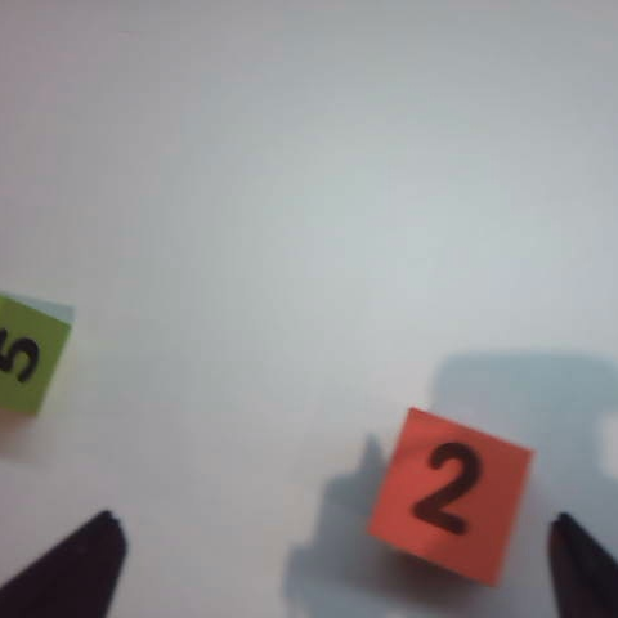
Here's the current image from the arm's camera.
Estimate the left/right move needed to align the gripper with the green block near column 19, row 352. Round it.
left 18 cm

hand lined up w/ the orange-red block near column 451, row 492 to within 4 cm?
no

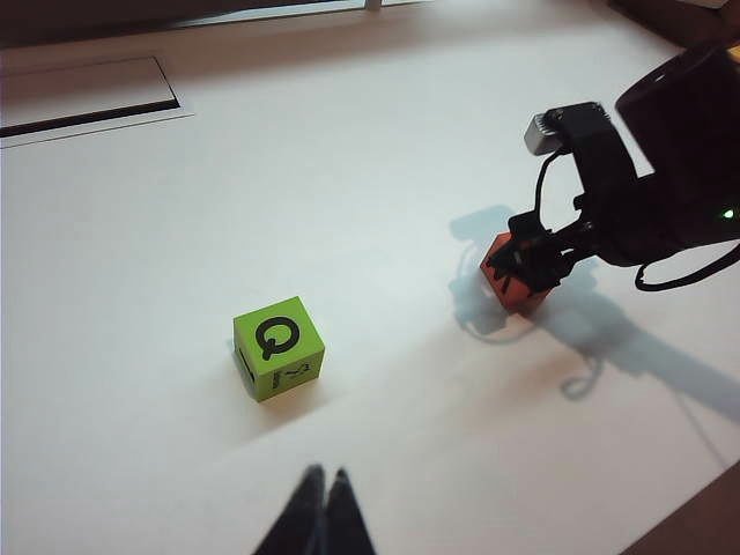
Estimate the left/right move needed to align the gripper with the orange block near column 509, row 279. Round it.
right 12 cm

